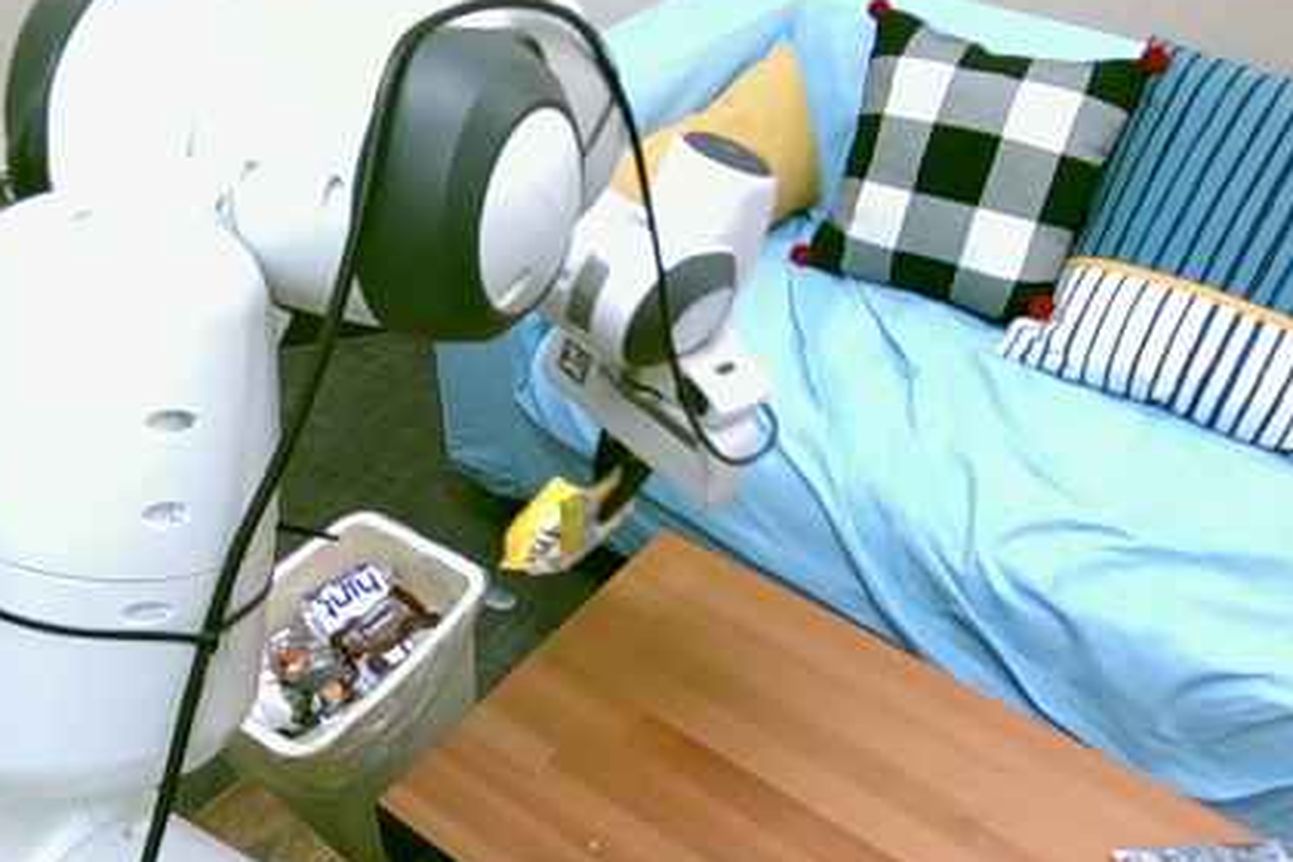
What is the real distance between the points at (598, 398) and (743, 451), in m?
0.135
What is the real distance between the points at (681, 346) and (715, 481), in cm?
14.3
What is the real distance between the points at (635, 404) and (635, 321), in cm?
18.6
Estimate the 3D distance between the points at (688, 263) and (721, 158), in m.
0.083
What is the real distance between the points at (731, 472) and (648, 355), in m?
0.162
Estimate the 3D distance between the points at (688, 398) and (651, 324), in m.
0.126
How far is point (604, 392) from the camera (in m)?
0.974
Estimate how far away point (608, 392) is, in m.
0.971
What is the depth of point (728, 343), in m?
0.910
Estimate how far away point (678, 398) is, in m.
0.893
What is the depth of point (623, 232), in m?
0.771
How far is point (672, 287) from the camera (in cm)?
76.3
